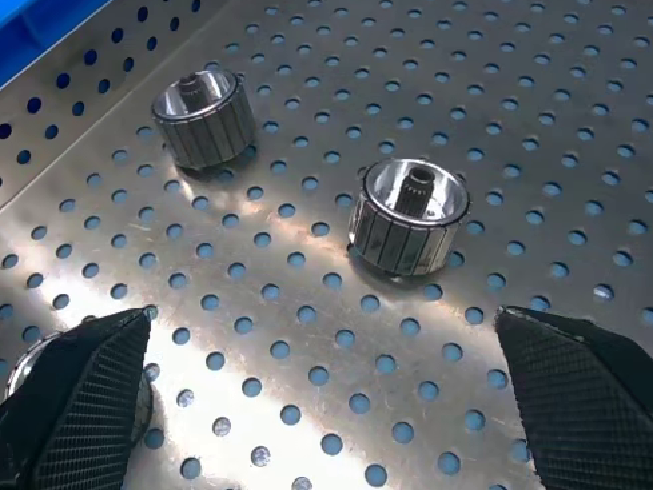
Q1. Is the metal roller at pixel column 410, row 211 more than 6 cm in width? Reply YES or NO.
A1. NO

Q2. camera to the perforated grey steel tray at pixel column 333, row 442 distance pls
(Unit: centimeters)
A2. 16.7 cm

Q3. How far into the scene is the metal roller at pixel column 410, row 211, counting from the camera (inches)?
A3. 6.9 in

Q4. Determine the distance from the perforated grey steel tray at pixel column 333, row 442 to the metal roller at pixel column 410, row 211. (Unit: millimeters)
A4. 79 mm

